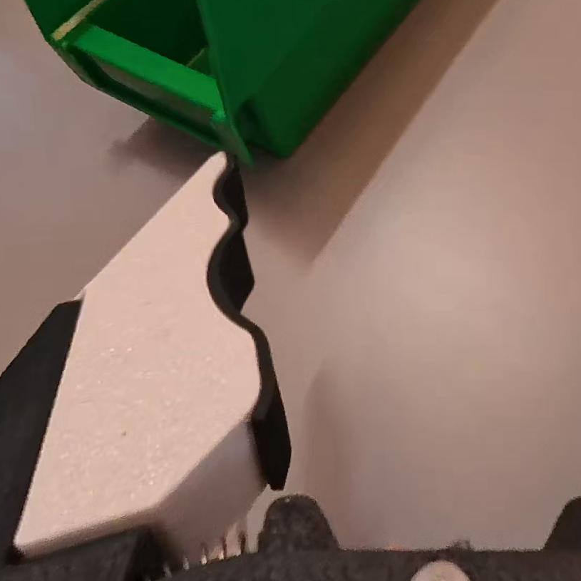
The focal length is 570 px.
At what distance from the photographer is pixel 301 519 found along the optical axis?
0.212 feet

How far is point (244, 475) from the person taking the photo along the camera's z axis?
0.08 meters

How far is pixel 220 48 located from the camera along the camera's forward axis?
0.18m

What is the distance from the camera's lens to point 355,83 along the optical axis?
0.26 meters

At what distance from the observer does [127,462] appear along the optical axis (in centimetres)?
7.5

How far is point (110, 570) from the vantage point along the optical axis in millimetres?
66

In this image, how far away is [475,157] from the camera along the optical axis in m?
0.23

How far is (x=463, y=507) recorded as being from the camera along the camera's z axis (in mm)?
181

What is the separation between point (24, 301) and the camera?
0.864 feet
